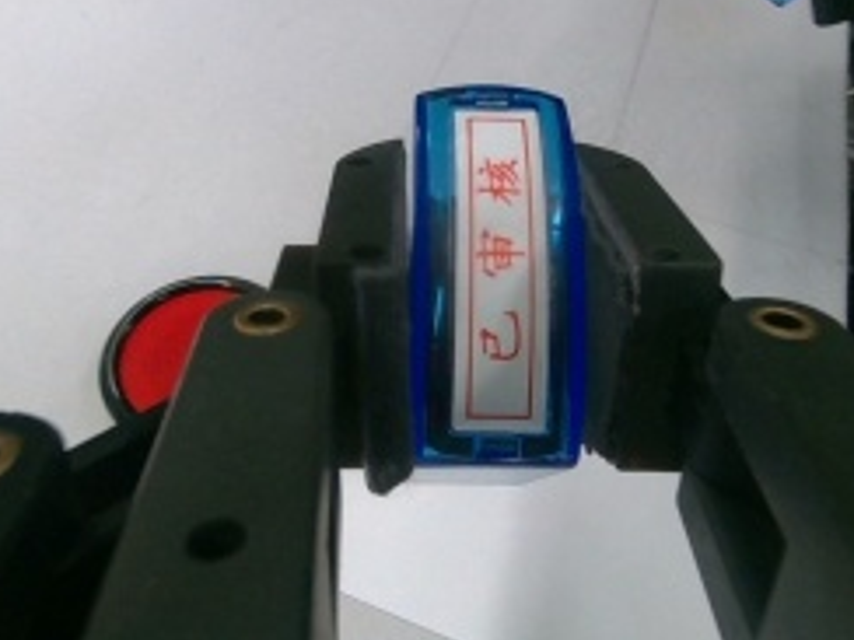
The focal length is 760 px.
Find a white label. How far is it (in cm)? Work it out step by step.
Location: (498, 386)
Edge pixels: (500, 113), (500, 431)
Size in the image = 431 − 113 = 318 px
Real size ≈ 4.4 cm
Depth = focal length × real size / size in the image = 760 × 4.4 / 318 = 10.5 cm
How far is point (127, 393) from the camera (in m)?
0.25
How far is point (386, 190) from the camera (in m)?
0.10
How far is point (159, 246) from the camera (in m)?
0.30
